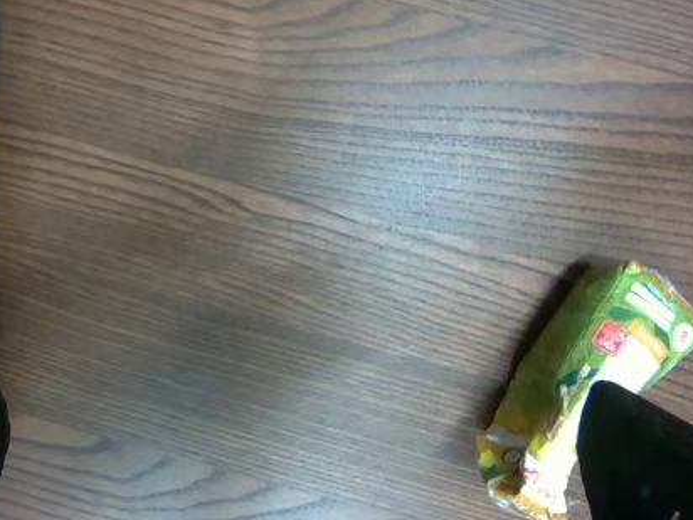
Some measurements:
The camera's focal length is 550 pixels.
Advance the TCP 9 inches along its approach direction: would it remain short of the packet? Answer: No
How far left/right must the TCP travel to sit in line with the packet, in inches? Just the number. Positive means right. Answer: +6.5
